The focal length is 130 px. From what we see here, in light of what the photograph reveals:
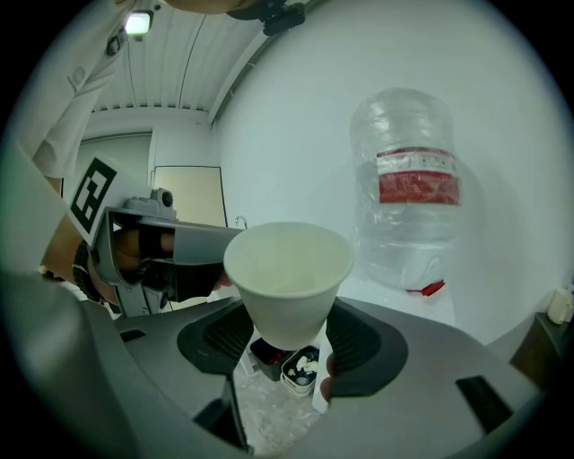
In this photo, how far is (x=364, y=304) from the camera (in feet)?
0.224

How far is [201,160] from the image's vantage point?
1751 millimetres

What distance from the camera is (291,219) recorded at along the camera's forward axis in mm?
798

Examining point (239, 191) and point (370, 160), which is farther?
point (239, 191)

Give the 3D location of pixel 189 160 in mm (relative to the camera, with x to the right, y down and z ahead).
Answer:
(-1485, -1023, 1652)

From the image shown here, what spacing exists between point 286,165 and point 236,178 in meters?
0.853

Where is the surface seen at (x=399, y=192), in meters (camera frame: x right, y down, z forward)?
(0.187, -0.061, 0.186)

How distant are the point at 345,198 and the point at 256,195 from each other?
77.8 cm

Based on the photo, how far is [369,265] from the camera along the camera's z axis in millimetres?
276

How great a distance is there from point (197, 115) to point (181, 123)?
314mm

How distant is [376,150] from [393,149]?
0.116ft

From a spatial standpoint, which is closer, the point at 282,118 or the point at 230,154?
the point at 282,118

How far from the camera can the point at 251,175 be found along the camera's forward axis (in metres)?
1.129

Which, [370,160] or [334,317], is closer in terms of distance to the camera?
[334,317]

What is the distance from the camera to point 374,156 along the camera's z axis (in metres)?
0.218

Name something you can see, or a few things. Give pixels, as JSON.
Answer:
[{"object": "cup", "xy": [289, 278]}, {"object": "clear water bottle", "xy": [408, 205]}]

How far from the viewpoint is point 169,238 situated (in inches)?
3.66

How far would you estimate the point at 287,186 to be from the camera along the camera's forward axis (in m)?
0.793
